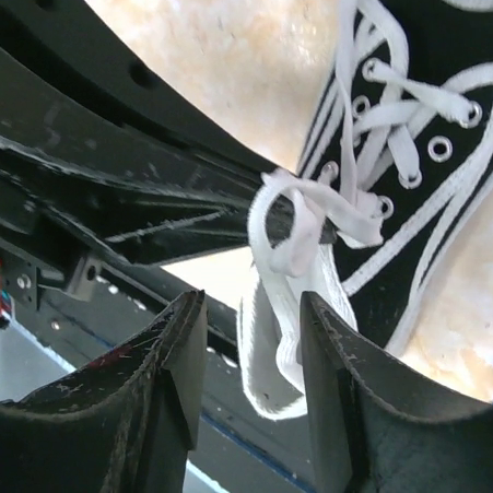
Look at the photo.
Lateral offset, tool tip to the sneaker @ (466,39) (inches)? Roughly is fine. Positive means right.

3

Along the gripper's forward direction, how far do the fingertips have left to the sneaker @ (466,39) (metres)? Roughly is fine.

0.08

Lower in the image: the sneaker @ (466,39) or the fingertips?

the fingertips

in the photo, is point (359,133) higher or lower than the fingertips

higher

